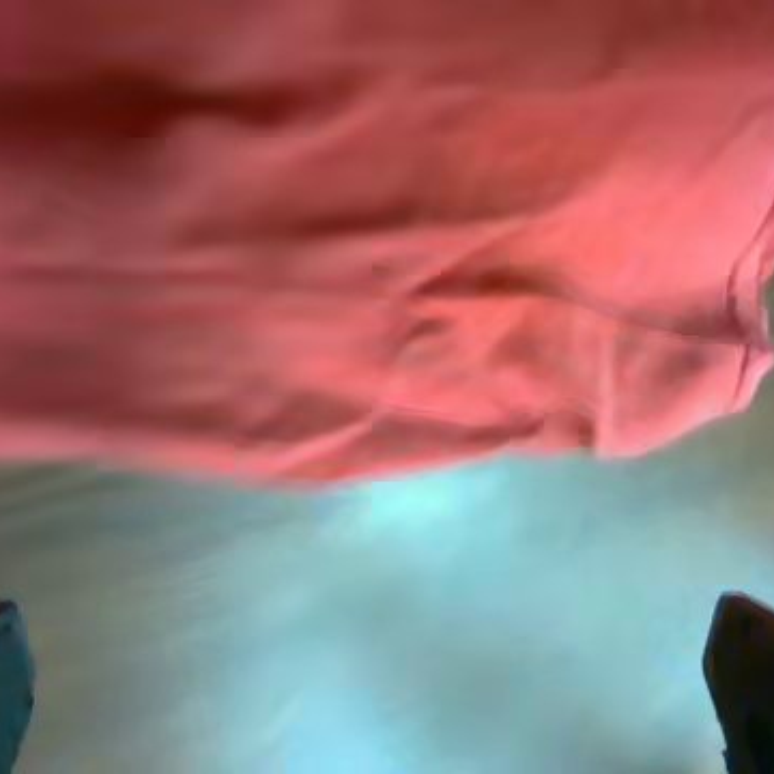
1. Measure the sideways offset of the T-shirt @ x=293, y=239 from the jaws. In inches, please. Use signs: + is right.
-0.6
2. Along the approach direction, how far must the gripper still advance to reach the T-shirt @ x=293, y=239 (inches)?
2.9
